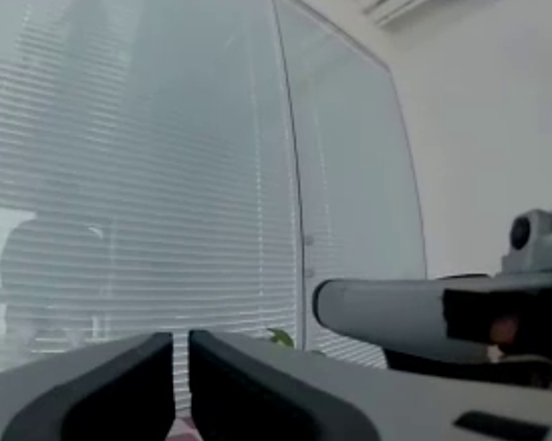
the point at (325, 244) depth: 44.3 inches
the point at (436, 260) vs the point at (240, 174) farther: The point at (436, 260)
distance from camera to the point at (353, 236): 49.9 inches
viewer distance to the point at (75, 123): 21.8 inches
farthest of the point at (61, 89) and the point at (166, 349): The point at (61, 89)
